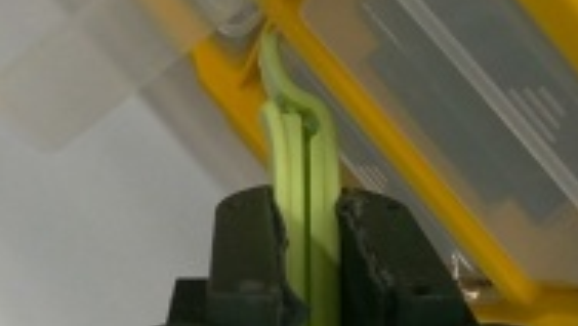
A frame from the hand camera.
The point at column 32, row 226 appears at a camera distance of 11.5 inches.
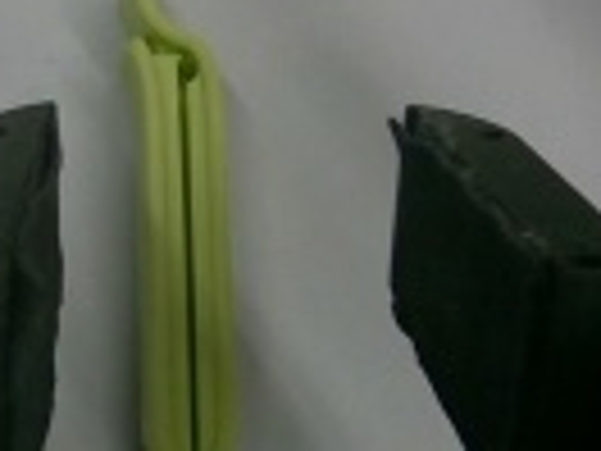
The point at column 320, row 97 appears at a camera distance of 5.7 inches.
